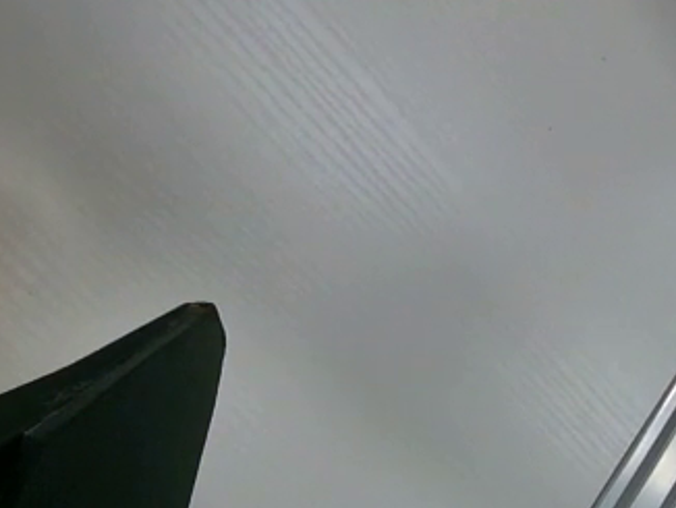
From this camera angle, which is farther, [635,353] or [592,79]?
[635,353]

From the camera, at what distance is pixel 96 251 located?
284mm

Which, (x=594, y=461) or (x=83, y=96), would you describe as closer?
(x=83, y=96)

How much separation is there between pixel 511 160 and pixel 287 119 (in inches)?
4.25

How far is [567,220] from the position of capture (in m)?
0.374

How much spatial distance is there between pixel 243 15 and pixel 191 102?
0.038 m

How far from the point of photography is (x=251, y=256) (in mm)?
308

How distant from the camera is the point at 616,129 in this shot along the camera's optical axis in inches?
15.07

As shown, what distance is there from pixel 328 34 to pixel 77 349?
5.73 inches

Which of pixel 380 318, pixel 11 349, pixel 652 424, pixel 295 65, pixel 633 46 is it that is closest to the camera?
pixel 11 349

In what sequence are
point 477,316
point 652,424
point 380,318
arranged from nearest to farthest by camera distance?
1. point 380,318
2. point 477,316
3. point 652,424

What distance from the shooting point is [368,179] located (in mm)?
326

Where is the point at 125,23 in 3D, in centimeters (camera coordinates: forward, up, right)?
(28.0, 7.8, -7.1)

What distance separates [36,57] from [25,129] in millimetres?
23

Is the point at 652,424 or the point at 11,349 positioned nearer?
the point at 11,349

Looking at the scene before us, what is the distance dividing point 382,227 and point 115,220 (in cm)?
10.4

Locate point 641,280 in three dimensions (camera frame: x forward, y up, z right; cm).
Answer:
(40.1, -1.4, 15.6)

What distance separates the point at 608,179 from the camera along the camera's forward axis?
384mm

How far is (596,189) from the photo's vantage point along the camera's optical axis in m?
0.381

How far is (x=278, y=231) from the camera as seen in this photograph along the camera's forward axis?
0.312m

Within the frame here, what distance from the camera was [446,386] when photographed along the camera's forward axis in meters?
0.353

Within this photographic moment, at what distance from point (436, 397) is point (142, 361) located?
24.6cm

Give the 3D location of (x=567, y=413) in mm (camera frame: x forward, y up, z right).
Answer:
(385, -77, 111)
